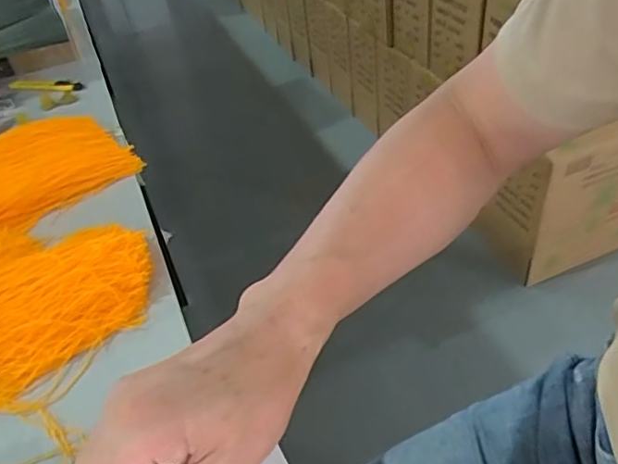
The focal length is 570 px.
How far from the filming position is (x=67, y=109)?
796mm

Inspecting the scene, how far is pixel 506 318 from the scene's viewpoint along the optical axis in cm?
137.3

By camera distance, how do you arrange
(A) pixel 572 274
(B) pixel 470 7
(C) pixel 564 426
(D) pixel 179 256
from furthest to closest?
(D) pixel 179 256 > (A) pixel 572 274 > (B) pixel 470 7 > (C) pixel 564 426

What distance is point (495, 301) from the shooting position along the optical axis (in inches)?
53.89

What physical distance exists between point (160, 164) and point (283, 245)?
44.8 cm

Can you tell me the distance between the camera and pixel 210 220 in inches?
67.75

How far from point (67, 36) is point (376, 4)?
102.1 centimetres

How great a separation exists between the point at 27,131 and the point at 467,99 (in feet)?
1.64

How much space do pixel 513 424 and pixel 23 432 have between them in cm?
37.0

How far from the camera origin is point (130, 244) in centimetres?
50.4

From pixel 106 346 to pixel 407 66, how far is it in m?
1.32

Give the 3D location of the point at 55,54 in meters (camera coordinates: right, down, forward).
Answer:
(-0.369, -0.259, 0.837)

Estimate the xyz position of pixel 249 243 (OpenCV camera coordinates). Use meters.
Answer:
(-0.184, 0.034, 1.765)

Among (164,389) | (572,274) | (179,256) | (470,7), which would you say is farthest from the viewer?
(179,256)

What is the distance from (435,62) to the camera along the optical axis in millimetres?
1402

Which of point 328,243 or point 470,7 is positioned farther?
point 470,7

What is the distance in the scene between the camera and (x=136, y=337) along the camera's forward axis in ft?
1.52

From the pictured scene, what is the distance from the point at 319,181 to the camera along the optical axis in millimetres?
1851

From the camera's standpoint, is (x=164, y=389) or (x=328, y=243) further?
(x=328, y=243)

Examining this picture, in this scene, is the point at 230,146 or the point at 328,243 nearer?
the point at 328,243

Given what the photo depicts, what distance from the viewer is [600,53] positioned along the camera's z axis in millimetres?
275

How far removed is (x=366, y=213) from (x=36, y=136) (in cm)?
46.0

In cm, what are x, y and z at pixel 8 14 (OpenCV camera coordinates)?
(-41.8, -30.3, 79.9)
